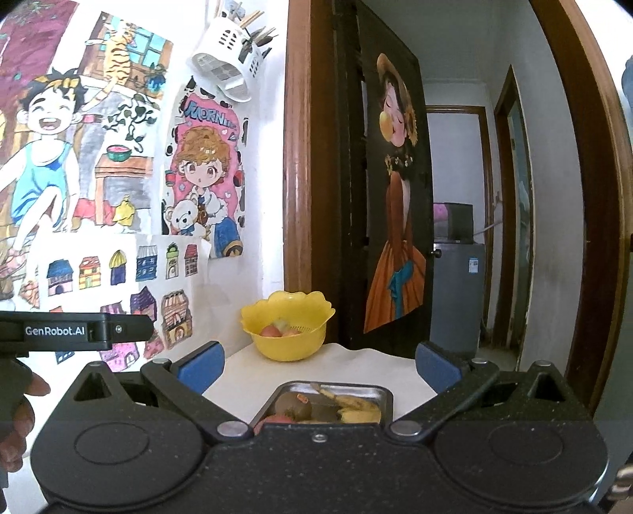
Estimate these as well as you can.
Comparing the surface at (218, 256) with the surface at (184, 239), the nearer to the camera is the surface at (184, 239).
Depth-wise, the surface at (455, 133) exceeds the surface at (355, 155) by 1265 mm.
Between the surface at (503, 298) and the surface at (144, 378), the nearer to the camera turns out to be the surface at (144, 378).
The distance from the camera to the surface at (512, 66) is 1194 mm.
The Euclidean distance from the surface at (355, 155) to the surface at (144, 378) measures 1000 mm.
